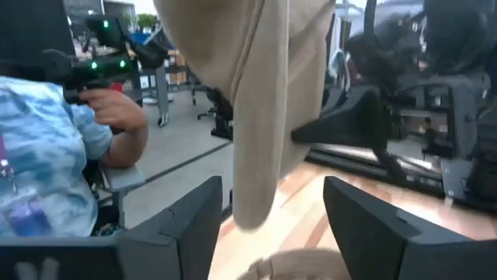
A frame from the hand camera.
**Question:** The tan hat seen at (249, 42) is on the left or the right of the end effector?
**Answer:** The tan hat seen at (249, 42)? left.

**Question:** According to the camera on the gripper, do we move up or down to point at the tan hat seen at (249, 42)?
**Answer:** Looks like up.

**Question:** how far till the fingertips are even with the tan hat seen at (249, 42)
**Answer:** Something like 3.1 centimeters.

